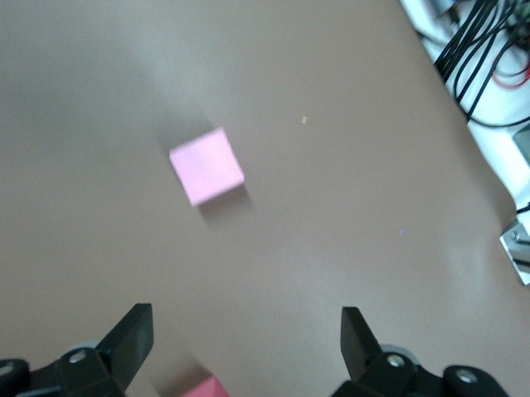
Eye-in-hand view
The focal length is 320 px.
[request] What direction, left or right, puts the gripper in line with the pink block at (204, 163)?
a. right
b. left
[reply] b. left
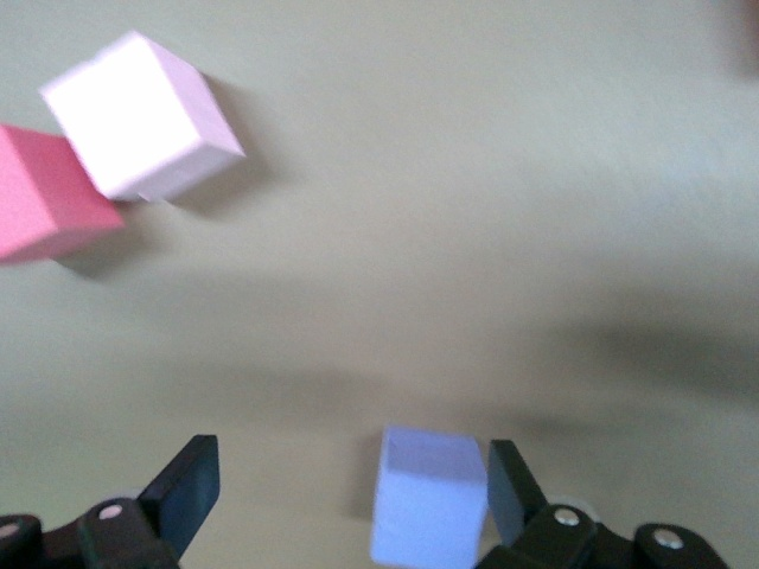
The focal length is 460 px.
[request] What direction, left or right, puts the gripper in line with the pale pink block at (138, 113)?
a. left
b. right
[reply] a. left
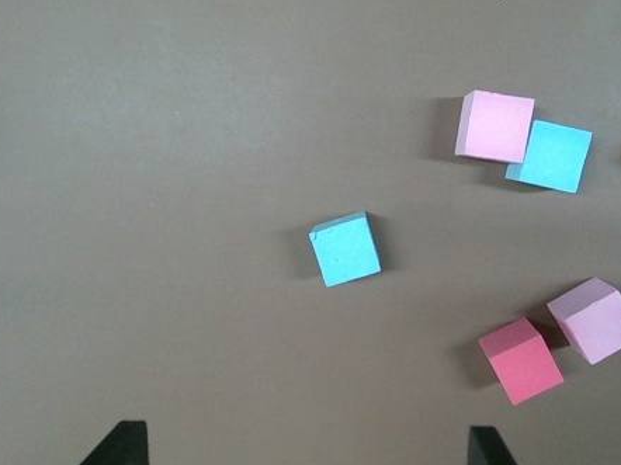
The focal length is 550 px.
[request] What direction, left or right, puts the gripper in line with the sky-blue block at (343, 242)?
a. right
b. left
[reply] a. right
